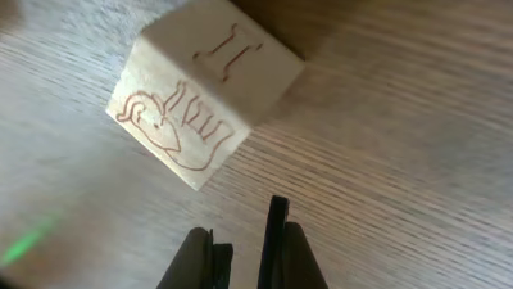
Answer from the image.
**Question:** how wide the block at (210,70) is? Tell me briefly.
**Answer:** From the image, the width of the block at (210,70) is estimated at 30mm.

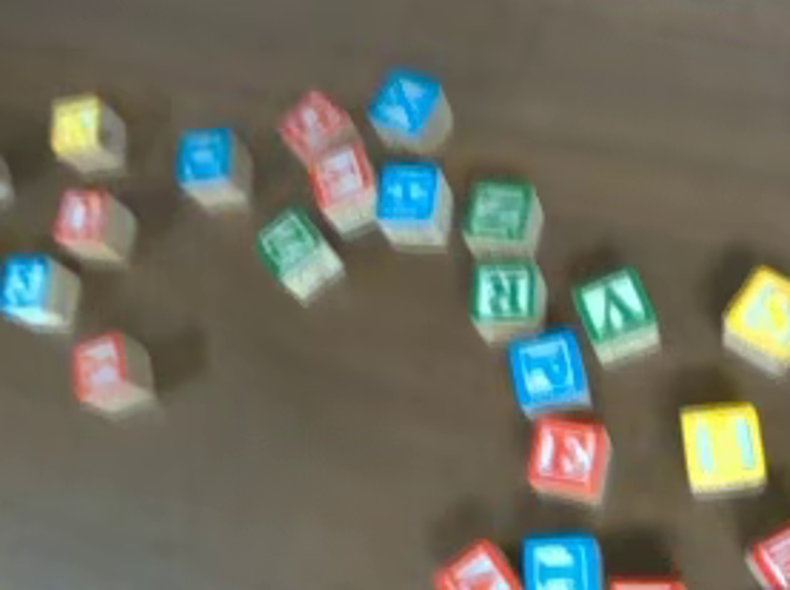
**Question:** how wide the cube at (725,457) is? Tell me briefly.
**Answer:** From the image, the width of the cube at (725,457) is estimated at 31mm.

